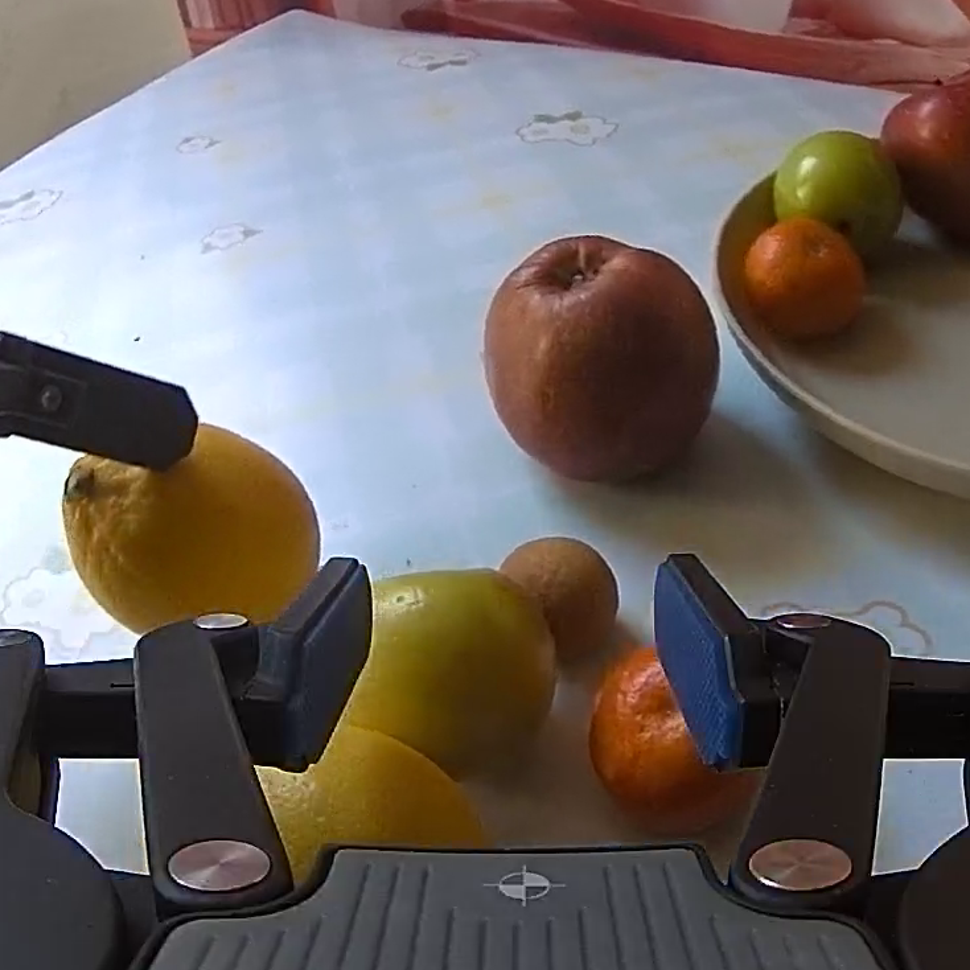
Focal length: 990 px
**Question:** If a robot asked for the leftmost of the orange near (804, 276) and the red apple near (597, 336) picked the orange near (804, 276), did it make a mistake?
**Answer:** yes

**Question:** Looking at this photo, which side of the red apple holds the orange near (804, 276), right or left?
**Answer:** right

